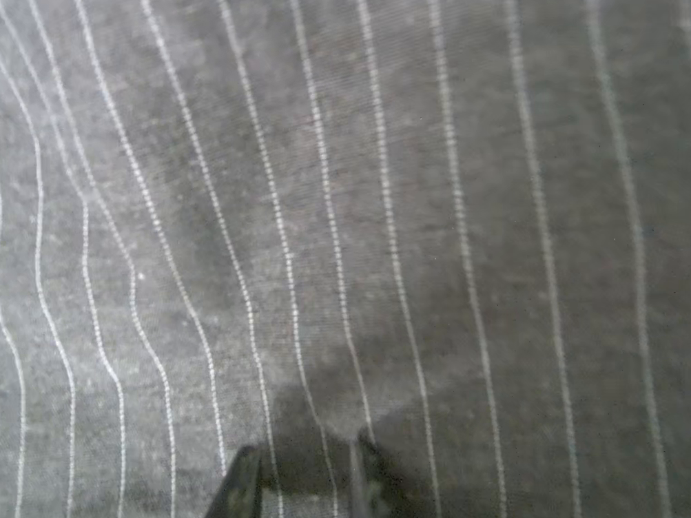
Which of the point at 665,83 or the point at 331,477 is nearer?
the point at 665,83

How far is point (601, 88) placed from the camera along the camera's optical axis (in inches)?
2.86

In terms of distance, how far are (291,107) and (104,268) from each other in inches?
2.07

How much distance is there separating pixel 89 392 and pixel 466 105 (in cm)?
10.1

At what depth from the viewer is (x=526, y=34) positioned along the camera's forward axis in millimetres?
72

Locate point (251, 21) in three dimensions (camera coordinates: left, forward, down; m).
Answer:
(0.016, 0.075, -0.038)

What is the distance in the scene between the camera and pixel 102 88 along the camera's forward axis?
0.081m

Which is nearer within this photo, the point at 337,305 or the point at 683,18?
the point at 683,18

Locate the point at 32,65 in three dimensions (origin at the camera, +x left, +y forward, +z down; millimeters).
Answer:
(62, 83, -35)

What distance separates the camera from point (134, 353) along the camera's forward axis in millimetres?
103

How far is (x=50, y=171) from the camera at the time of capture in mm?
92

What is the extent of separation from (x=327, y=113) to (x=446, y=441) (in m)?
0.060

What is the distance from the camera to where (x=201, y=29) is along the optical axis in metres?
0.075

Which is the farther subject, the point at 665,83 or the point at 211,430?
the point at 211,430

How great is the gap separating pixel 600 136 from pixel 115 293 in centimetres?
9.6

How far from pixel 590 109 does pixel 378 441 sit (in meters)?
0.067

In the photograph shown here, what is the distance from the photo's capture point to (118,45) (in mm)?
77

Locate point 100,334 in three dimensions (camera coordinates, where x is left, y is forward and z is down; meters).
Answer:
(0.056, 0.103, 0.016)

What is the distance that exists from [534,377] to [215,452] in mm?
67

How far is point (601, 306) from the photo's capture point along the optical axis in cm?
8.2

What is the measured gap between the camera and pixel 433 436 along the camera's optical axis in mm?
92
